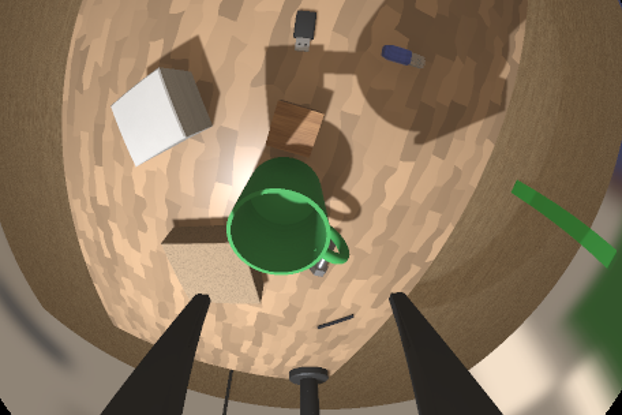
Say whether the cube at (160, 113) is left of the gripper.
Yep

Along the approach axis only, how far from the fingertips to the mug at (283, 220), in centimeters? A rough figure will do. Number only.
13

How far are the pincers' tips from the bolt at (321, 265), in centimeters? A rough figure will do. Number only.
14

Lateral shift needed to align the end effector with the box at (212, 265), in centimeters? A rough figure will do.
10 left

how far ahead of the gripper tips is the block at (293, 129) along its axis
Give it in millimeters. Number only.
97

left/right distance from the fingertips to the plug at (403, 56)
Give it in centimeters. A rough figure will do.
9 right

